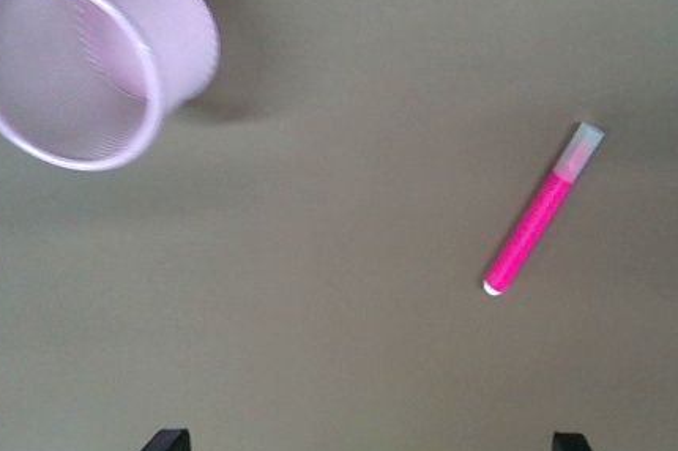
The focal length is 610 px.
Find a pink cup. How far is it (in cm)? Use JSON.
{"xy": [76, 67], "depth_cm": 34.8}
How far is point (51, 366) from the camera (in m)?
0.493
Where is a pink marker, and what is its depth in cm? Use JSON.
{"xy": [540, 210], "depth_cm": 39.6}
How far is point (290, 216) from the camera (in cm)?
41.6
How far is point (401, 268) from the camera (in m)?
0.433
